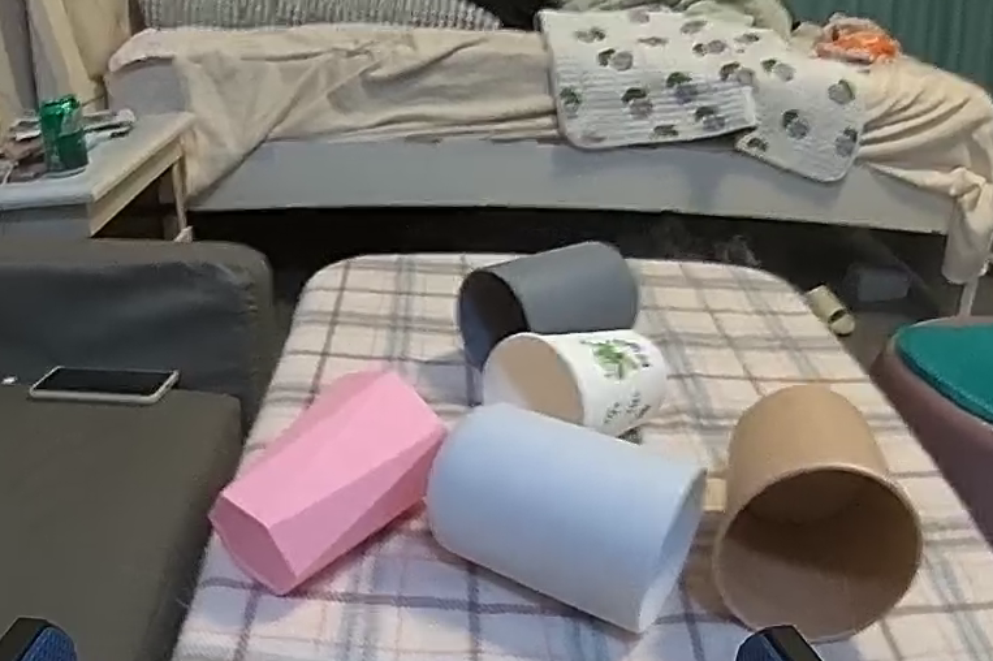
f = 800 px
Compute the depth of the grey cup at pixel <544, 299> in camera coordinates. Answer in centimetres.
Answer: approximately 44.9 cm
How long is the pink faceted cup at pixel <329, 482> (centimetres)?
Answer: approximately 10.9 cm
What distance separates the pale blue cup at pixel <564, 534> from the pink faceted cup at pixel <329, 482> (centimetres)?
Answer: approximately 9.7 cm
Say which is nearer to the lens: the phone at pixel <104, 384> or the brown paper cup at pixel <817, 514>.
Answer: the brown paper cup
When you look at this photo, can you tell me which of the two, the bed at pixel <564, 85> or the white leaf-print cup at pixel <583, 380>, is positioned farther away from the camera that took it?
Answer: the bed
